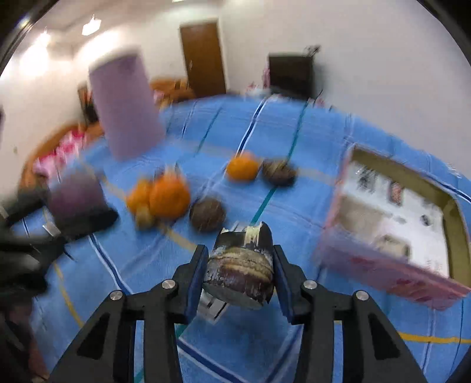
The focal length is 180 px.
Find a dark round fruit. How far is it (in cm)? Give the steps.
Pixel: (206, 211)
Edge pixels: (189, 218), (225, 211)
Size in the image = √((225 − 189)² + (218 − 211)²) = 37 px
Actual size ≈ 3.8 cm
Distance = focal length × actual size ÷ size in the image = 180 × 3.8 ÷ 37 = 18.5 cm
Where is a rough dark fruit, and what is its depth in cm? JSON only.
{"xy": [277, 172], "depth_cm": 21.4}
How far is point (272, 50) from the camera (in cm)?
165.9
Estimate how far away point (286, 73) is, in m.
1.48
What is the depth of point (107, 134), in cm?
30.3
